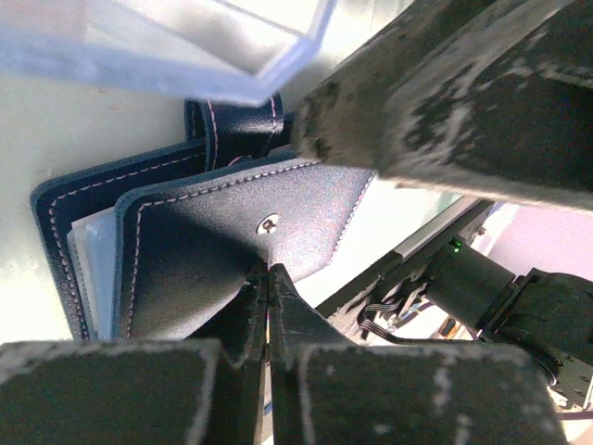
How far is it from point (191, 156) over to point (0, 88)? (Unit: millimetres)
roughly 46mm
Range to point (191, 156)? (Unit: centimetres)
roughly 10.7cm
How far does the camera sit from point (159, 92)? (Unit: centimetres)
roughly 9.4cm
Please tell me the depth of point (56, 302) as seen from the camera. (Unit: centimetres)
roughly 10.5cm
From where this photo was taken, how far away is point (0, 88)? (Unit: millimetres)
roughly 70mm
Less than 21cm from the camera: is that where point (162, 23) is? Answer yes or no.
yes
